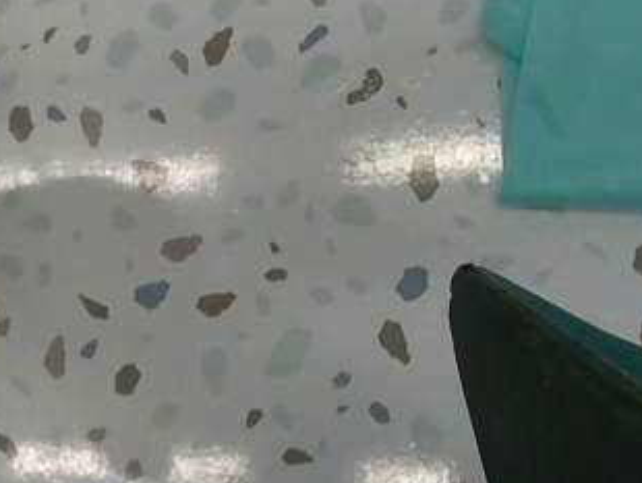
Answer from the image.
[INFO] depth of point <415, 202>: 0.357 metres
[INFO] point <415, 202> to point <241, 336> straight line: 0.098 metres
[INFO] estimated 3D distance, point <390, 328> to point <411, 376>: 0.021 metres
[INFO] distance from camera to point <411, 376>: 0.355 metres
